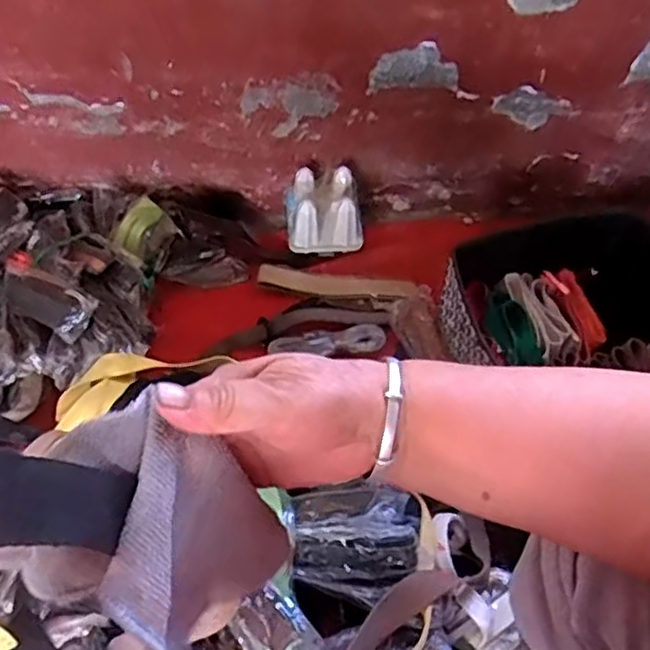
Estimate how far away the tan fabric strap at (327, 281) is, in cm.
107.1
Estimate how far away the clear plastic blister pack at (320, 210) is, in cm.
109.9
